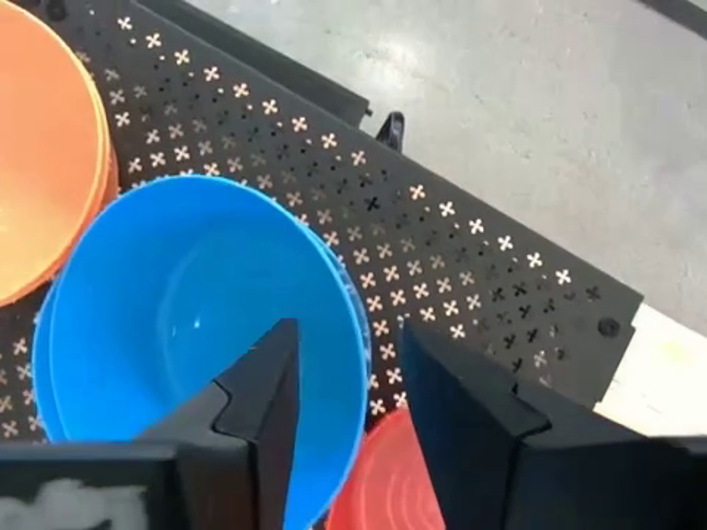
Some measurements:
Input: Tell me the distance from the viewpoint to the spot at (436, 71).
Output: 126.6 centimetres
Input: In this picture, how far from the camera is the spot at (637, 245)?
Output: 129.5 centimetres
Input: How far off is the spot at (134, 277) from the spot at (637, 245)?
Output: 138.5 centimetres
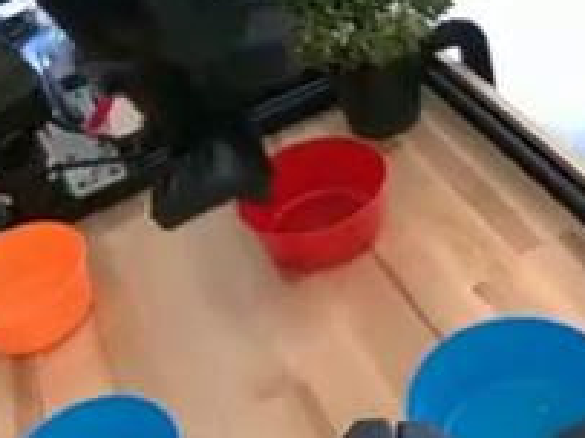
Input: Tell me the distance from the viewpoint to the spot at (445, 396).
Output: 55.2 centimetres
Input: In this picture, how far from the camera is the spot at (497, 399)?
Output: 56.1 centimetres
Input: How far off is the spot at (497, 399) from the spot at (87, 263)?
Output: 38.1 centimetres
